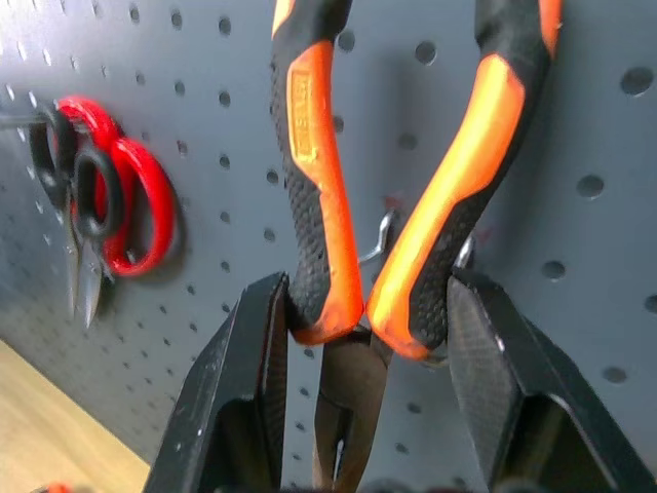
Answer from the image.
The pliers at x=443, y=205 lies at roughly 7.9 centimeters from the camera.
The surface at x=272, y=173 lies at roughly 15.5 centimeters from the camera.
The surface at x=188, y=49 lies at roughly 15.4 centimeters from the camera.
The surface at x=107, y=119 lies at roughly 19.1 centimeters from the camera.
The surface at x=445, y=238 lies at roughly 8.0 centimeters from the camera.
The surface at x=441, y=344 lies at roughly 9.7 centimeters from the camera.
